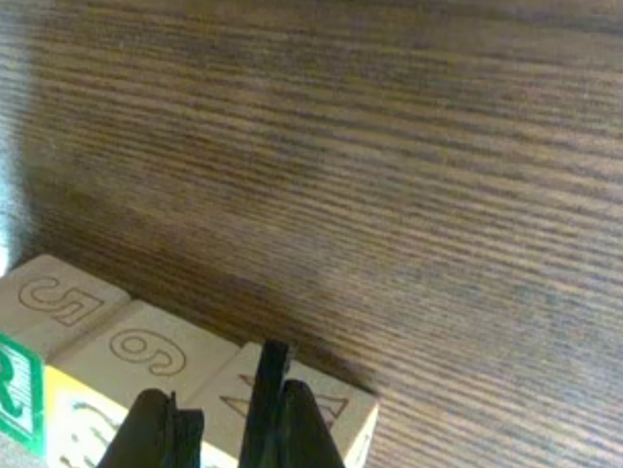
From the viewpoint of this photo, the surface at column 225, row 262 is 141 millimetres away.
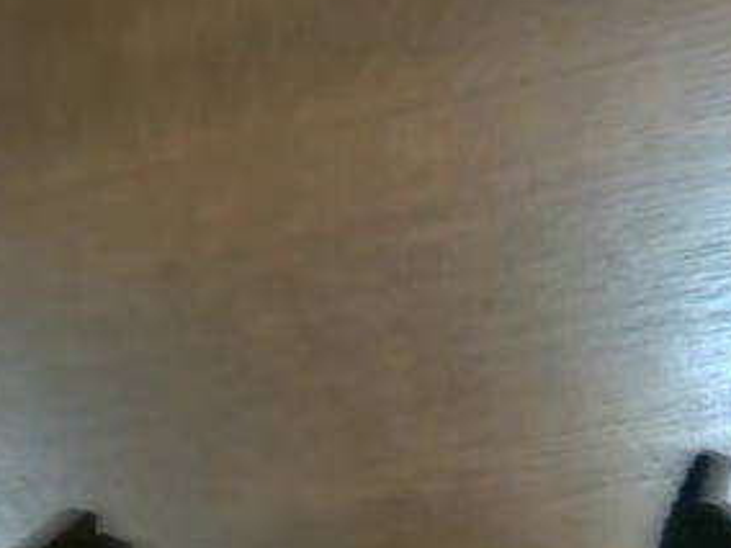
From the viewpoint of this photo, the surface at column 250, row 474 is 240 millimetres away.
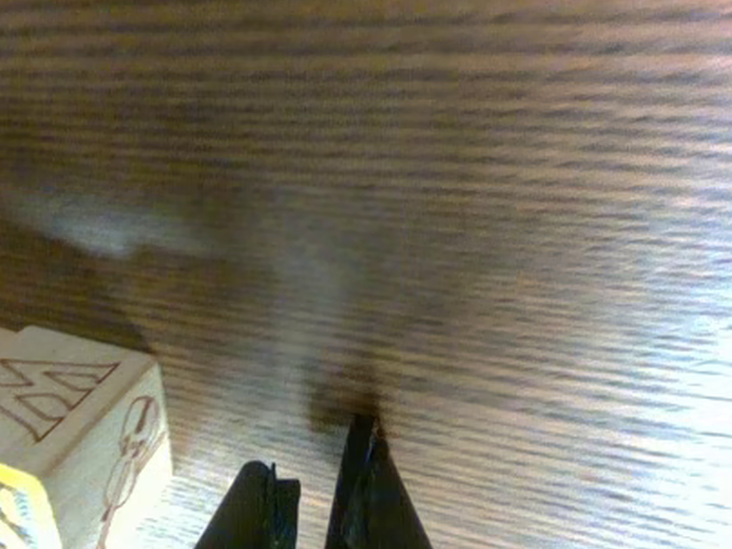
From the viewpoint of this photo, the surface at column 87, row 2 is 74 millimetres away.
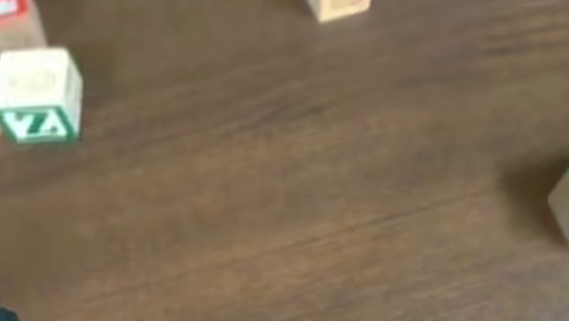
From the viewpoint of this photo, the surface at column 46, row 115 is 305 millimetres away.
